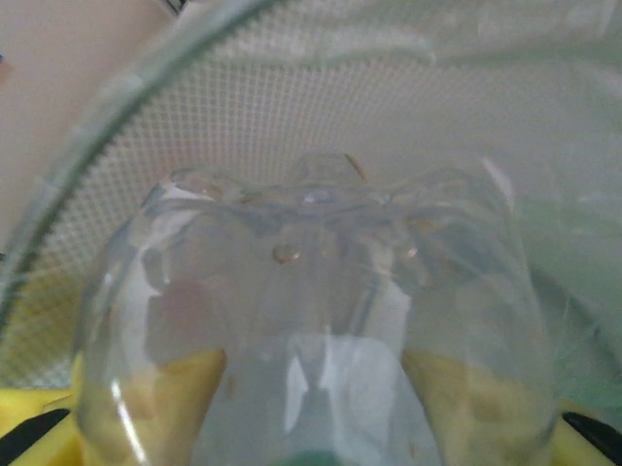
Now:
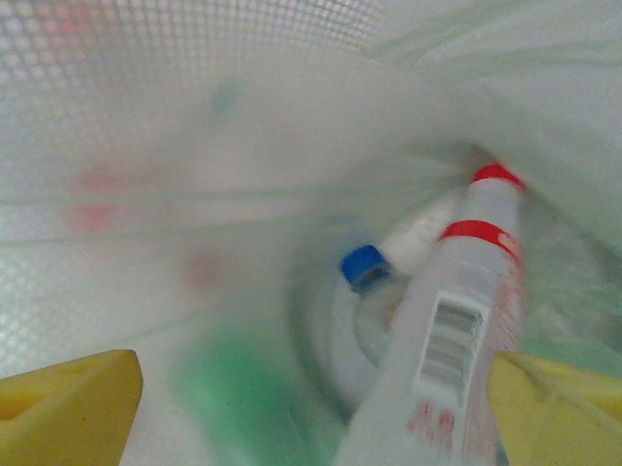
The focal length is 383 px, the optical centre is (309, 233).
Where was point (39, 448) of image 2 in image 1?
on the gripper
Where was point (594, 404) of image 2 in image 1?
on the gripper
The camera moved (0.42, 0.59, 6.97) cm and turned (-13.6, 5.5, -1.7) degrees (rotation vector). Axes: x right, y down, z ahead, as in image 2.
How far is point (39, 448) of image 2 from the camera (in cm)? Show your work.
Match in image 1: it moves with the camera, so can't triangulate
Estimated depth: about 6.2 cm
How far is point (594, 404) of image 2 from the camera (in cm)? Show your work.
Match in image 1: it moves with the camera, so can't triangulate
Estimated depth: about 6.7 cm
